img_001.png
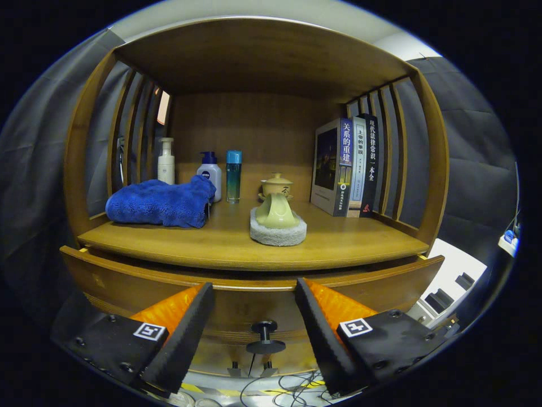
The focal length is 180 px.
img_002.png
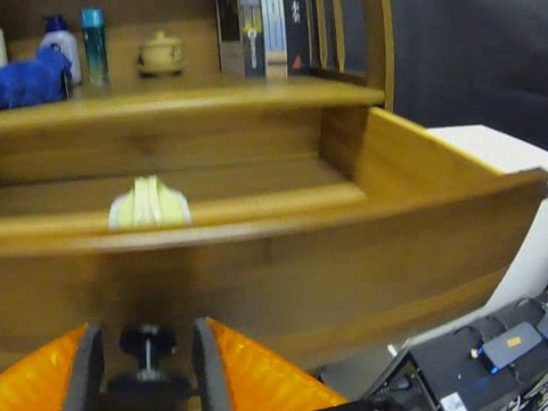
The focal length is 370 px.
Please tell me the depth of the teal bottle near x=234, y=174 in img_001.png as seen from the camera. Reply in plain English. Roughly 16.1 inches.
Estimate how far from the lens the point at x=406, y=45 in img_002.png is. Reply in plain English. Approximately 41.3 inches.
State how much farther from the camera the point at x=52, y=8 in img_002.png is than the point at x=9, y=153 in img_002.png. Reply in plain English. Close to 3.9 inches.
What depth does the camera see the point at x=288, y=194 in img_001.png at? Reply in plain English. It's 17.2 inches away.
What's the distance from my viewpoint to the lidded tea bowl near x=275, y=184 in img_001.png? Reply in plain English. It's about 16.1 inches away.
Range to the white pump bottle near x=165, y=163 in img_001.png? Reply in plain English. The white pump bottle near x=165, y=163 in img_001.png sits about 14.4 inches away.
